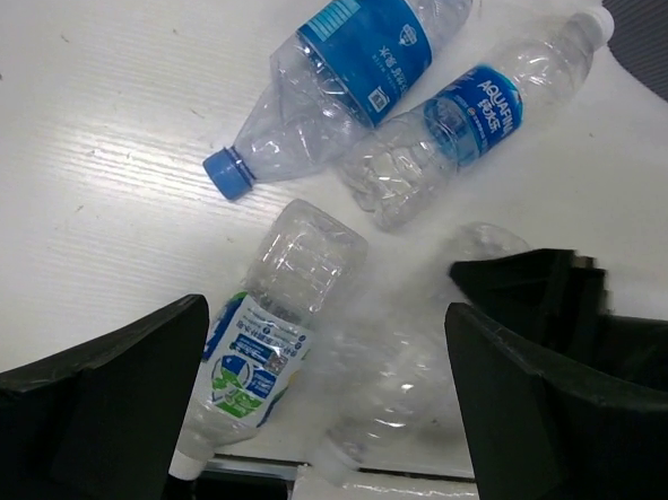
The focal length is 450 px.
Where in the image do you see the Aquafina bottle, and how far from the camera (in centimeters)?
(466, 112), 29.6 centimeters

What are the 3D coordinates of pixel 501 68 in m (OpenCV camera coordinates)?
(0.134, -0.146, 0.354)

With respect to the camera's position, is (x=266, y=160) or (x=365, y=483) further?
(x=365, y=483)

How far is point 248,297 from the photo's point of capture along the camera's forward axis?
273 mm

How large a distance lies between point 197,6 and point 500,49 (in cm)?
23.2

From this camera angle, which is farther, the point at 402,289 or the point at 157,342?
the point at 402,289

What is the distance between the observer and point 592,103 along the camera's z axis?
0.369 metres

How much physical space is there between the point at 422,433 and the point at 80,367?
1.073 ft

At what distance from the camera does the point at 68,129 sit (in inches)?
11.97

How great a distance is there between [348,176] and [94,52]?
7.64 inches

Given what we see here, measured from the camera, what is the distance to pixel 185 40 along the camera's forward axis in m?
0.313

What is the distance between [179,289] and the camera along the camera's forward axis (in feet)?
1.074

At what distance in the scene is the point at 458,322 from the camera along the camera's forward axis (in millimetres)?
134

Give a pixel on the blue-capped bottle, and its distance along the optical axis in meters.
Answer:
[359,44], 0.287 meters

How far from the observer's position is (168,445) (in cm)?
11.9

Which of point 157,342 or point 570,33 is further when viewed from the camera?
point 570,33

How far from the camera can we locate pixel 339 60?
28.8 centimetres

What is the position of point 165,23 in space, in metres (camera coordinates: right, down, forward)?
(-0.117, -0.158, 0.311)

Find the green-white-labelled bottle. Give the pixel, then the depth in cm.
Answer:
[263, 339], 26.9 cm

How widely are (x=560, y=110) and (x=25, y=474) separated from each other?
1.333ft
